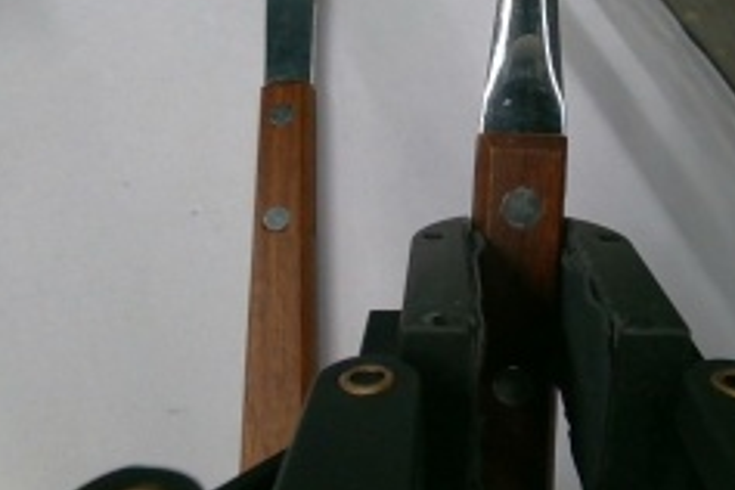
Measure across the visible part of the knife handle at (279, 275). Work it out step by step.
Actual span ≈ 1.4 cm
Endpoints: (253, 274), (315, 278)
Span in pixels = √((315 - 253)² + (278 - 274)²) = 62 px
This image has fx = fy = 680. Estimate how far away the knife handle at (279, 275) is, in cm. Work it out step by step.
Depth = focal length · actual span / span in pixels = 680 · 1.4 / 62 = 15.4 cm
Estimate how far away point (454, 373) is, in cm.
7.1
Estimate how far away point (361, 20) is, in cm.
18.2
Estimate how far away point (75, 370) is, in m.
0.163
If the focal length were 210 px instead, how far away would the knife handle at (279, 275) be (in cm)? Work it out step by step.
Depth = focal length · actual span / span in pixels = 210 · 1.4 / 62 = 4.7 cm
